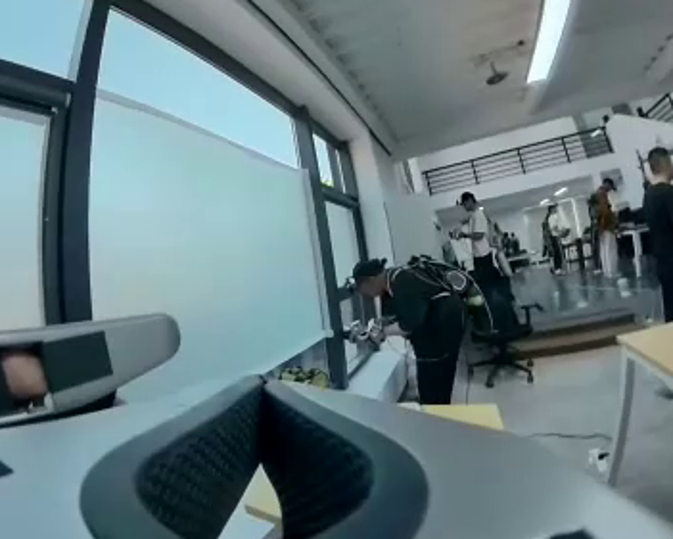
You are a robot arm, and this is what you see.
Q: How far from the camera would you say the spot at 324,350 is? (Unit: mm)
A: 2147 millimeters
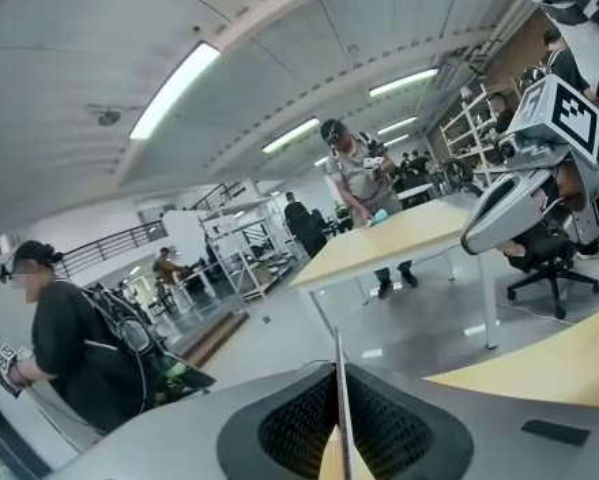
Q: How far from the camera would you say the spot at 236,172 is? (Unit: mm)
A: 4986 millimeters
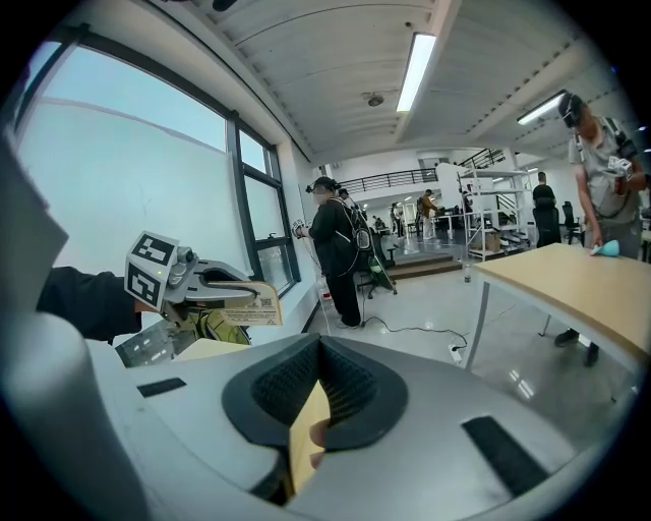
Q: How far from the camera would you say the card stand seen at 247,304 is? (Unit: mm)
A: 230 millimeters
